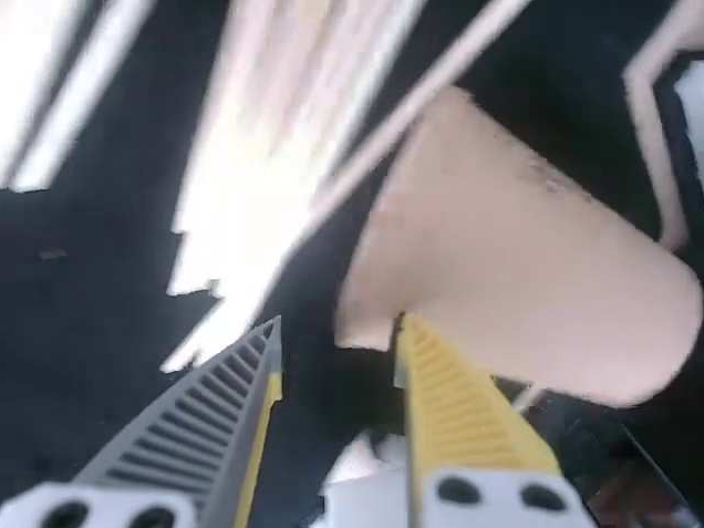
Q: Can you tell how far point (474, 94) is from the camera?
A: I'd estimate 171 mm.
Q: Can you tell how far the chopsticks located at (287, 132) is from the camera?
A: I'd estimate 174 mm.
Q: Can you tell how far point (321, 17) is from the camera?
A: I'd estimate 162 mm.
Q: Can you tell how far point (303, 368) is from the camera?
A: I'd estimate 207 mm.
Q: Can you tell how far point (71, 342) is from the camera?
A: I'd estimate 203 mm.
